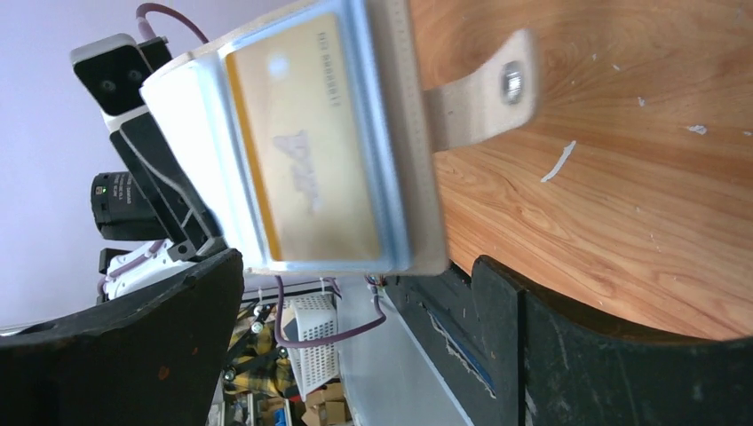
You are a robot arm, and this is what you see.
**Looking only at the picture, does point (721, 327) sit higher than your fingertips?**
no

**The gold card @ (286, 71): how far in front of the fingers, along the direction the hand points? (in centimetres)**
4.4 centimetres

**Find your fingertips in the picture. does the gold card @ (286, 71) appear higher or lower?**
higher

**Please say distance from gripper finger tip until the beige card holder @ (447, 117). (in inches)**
2.5 inches

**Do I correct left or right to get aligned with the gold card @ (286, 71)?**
left

